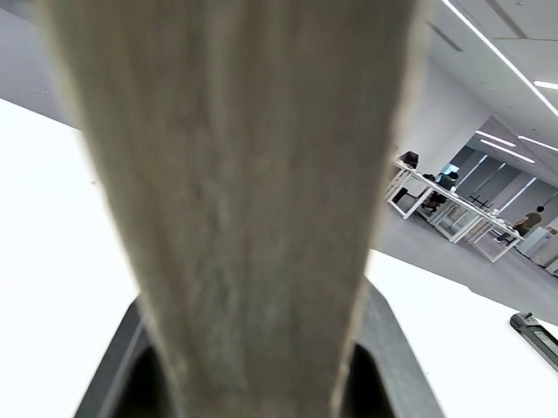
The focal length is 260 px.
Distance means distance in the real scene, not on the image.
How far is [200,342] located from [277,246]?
0.03m

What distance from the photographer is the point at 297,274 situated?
0.165 ft

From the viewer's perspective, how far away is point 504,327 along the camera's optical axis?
0.60m

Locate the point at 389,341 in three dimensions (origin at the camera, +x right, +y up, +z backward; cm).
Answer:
(2.7, -3.0, -6.2)

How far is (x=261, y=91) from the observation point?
41 millimetres

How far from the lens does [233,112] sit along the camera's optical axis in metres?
0.04

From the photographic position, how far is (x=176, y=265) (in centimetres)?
4.9

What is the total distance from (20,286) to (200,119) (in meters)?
0.24

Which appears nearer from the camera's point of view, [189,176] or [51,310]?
[189,176]

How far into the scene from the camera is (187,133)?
0.04 meters

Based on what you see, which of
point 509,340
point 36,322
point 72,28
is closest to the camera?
point 72,28

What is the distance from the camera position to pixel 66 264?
0.748 ft

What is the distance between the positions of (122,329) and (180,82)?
0.06 m

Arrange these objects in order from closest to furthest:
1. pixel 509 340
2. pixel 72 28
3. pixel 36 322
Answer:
pixel 72 28 → pixel 36 322 → pixel 509 340

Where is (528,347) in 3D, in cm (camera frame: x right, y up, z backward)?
(55.9, -28.6, -57.3)

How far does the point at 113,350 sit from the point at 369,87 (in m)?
0.07

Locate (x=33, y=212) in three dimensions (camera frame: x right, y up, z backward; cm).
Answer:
(-22.9, 0.4, -25.1)

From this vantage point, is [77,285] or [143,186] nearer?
[143,186]

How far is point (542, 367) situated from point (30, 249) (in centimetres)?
84.9

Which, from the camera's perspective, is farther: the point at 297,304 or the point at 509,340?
the point at 509,340

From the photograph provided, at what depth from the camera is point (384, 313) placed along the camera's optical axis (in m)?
0.07

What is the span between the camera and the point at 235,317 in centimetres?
5.3

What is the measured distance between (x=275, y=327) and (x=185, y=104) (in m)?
0.04
